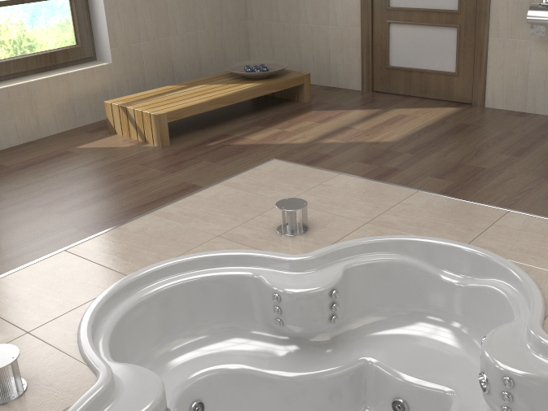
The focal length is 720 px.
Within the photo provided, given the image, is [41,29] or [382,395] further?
[41,29]

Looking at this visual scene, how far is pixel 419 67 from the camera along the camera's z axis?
18.0ft

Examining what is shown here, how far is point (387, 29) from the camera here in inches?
218

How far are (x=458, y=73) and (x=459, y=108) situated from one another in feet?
0.90

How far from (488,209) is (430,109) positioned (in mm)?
1884

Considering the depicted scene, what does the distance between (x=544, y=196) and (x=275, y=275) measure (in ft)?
4.89

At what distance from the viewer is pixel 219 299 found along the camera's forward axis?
3.19 meters

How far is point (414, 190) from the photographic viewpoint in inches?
149

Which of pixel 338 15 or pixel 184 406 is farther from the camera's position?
pixel 338 15

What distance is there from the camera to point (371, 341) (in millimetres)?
3196

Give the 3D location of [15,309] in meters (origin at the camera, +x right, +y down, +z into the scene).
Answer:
(-1.01, 0.41, 2.86)

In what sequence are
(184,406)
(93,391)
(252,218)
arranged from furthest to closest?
(252,218) > (184,406) > (93,391)

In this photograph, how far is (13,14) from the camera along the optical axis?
494 centimetres

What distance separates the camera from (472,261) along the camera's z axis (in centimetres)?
307

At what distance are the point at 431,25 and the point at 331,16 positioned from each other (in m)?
0.90

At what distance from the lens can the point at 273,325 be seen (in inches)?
122

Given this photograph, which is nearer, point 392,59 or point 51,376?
point 51,376

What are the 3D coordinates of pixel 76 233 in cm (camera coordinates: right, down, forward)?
(-95, 13, 351)

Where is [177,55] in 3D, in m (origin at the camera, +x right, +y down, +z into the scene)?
(-0.78, -1.22, 5.88)

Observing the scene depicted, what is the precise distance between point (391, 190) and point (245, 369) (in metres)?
1.29

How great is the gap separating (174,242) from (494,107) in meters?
2.88

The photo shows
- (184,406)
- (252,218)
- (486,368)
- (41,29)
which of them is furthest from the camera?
(41,29)

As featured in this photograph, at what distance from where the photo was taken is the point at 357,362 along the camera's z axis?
10.1 ft
